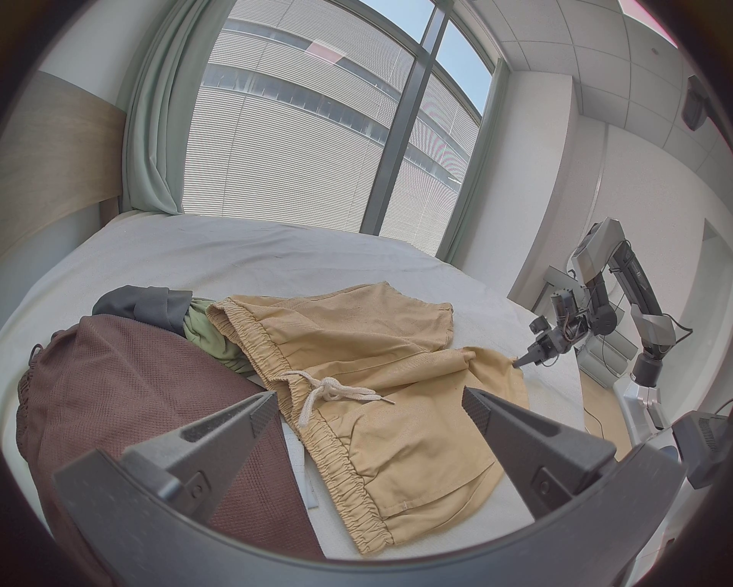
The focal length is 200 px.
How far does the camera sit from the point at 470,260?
2038 millimetres

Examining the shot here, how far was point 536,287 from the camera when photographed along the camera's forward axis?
1953mm

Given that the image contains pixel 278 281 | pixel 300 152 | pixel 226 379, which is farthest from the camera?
pixel 300 152

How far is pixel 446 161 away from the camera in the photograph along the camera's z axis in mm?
1607

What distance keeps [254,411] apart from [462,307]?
2.201 feet

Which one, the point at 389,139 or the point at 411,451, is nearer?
the point at 411,451

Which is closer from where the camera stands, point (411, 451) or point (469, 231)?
point (411, 451)

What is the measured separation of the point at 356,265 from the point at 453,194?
6.049 feet

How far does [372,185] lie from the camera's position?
144.6 centimetres

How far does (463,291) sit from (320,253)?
62.0 centimetres

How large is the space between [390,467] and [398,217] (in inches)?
68.03

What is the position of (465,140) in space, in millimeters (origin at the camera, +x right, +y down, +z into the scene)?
(1051, -1619, 1613)

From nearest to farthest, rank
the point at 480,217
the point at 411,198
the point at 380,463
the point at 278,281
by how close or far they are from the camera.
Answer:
the point at 380,463
the point at 278,281
the point at 411,198
the point at 480,217

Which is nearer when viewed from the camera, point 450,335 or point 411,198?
point 450,335

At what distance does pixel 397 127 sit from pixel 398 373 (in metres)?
1.681

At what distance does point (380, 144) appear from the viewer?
50.67 inches

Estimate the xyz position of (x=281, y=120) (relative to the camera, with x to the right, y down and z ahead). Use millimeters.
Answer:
(-476, -981, 836)

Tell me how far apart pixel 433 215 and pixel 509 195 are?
2.793 feet

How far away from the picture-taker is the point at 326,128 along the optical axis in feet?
3.317

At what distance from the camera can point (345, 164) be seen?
1.222 m

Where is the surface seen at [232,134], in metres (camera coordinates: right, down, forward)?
(-0.690, -0.828, 0.717)

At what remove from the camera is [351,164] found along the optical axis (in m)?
1.249

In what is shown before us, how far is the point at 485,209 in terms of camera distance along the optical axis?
181.7cm
